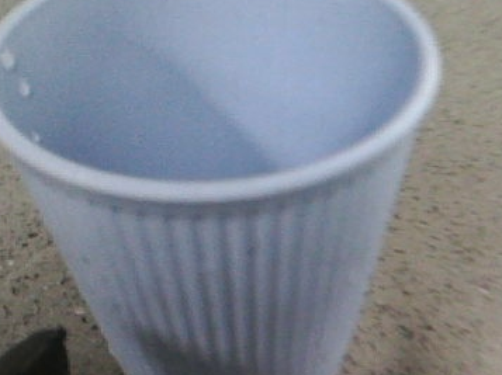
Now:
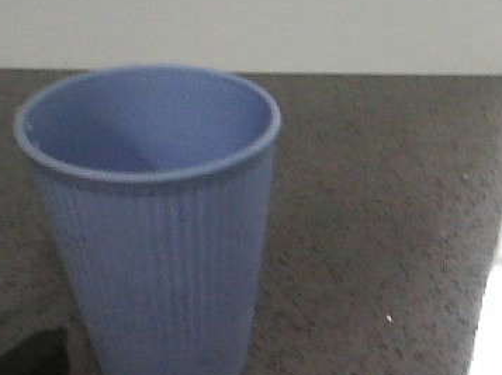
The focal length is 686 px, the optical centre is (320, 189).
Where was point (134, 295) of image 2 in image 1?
[171, 336]
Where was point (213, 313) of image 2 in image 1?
[292, 360]
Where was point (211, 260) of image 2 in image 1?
[293, 298]
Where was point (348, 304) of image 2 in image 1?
[479, 301]
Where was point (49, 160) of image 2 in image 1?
[23, 134]
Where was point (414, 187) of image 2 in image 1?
out of view
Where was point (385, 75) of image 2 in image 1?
out of view
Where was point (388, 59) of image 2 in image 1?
out of view
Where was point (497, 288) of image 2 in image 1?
out of view
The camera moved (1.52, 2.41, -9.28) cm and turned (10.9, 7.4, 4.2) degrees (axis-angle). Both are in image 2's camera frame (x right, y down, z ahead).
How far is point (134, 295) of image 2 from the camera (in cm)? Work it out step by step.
Match in image 1: (171, 336)
Lens distortion: small
With the camera's turn undone = (171, 336) rotated by (-10.9, -7.4, -4.2) degrees = (79, 504)
Shift in y = 504 - 295 = 209 px
Pixels from centre = 504 - 189 = 315 px
Depth = (focal length · move down - pixels from centre · move ahead) / shift = (686 · 2.41 - 315 · (-9.28)) / 209 = (1653.26 - (-2923.2)) / 209 = 4576.46 / 209 = 21.9 cm
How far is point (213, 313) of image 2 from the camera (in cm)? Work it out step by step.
Match in image 1: (292, 360)
Lens distortion: small
With the camera's turn undone = (292, 360) rotated by (-10.9, -7.4, -4.2) degrees = (216, 516)
Shift in y = 516 - 313 = 203 px
Pixels from centre = 516 - 189 = 327 px
Depth = (focal length · move down - pixels from centre · move ahead) / shift = (686 · 2.41 - 327 · (-9.28)) / 203 = (1653.26 - (-3034.56)) / 203 = 4687.82 / 203 = 23.1 cm
